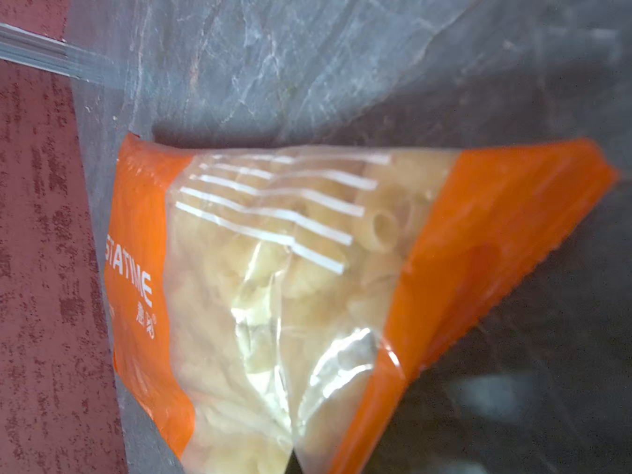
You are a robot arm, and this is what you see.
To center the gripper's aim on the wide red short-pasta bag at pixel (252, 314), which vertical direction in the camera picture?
Direction: up.
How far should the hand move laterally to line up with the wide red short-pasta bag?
Approximately 1.9 centimetres to the left.
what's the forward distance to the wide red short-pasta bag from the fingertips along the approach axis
Approximately 2.3 centimetres.
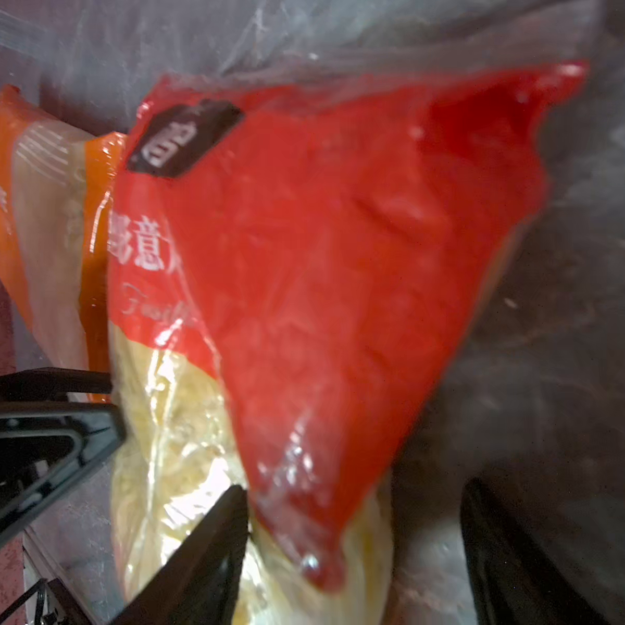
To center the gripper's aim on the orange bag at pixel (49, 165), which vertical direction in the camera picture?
Direction: up.
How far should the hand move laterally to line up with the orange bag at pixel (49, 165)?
Approximately 17.8 centimetres to the left.
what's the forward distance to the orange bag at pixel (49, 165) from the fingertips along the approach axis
Approximately 16.3 centimetres.
